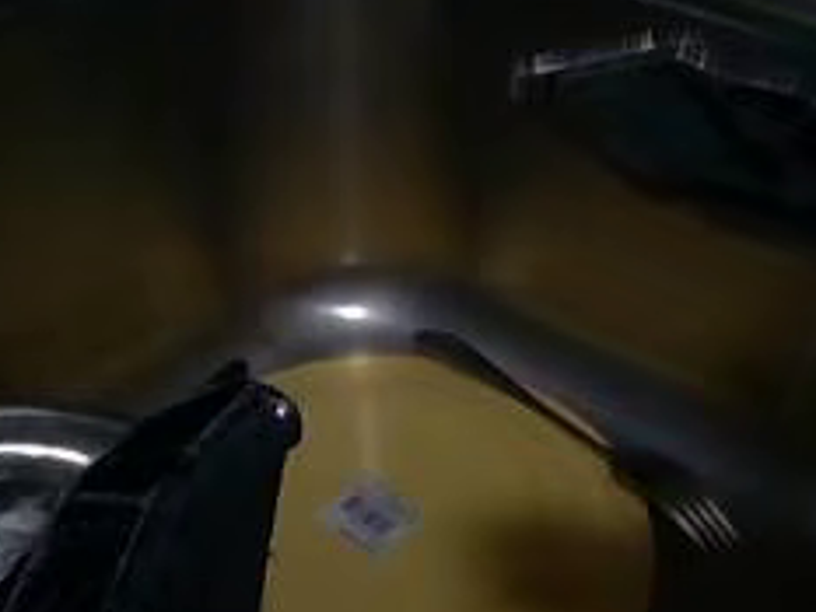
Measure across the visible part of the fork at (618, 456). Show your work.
Actual size ≈ 15.6 cm
Edges: (439, 329), (742, 544)
Size in pixels = √((742 - 439)² + (544 - 329)²) = 372 px
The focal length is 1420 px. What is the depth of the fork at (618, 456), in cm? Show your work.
Distance from the camera = focal length · actual size / size in pixels = 1420 · 15.6 / 372 = 59.5 cm
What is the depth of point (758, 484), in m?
0.553
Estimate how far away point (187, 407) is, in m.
0.102
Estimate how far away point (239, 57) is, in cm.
53.1
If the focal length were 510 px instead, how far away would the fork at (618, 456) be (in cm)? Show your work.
Distance from the camera = focal length · actual size / size in pixels = 510 · 15.6 / 372 = 21.4 cm
